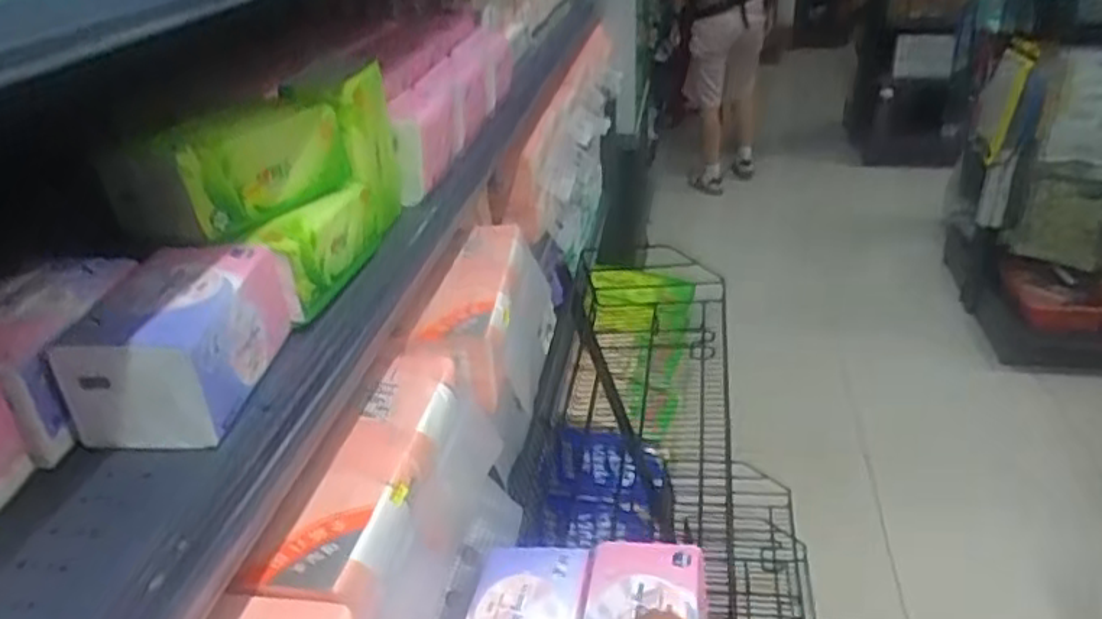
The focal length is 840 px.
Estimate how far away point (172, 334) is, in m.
0.528
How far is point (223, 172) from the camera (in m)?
0.635
